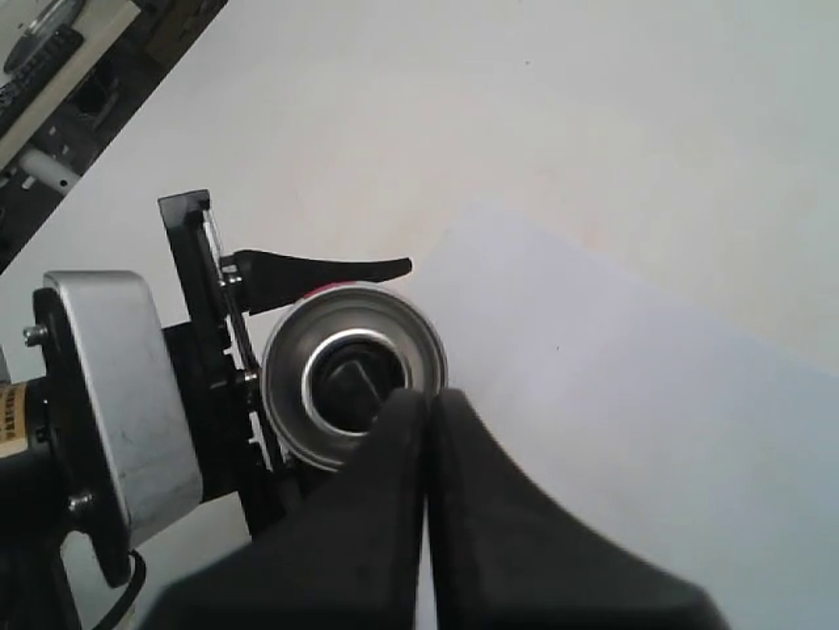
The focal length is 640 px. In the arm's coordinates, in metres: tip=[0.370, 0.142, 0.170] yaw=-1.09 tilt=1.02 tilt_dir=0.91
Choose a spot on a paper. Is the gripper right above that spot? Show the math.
Paper: at (686, 439)
Spot straight below the gripper: (679, 581)
Gap right in the picture ≈ 0.012 m
Gap up in the picture ≈ 0.056 m
Picture right, in the arm's axes = (cos(yaw), sin(yaw)) = (cos(-1.09), sin(-1.09)) = (0.462, -0.887)
Picture up, in the arm's axes = (-sin(yaw), cos(yaw)) = (0.887, 0.462)
Move = gap right * picture right + gap up * picture up = 0.012 * (0.462, -0.887) + 0.056 * (0.887, 0.462) = (0.055, 0.015) m
New position = tip + move = (0.370, 0.142) + (0.055, 0.015) = (0.425, 0.157) m
Length of the move = sqrt(0.055^2 + 0.015^2) = 0.057 m
Lined up (within 0.02 m)? 0.057 >= 0.02, so no
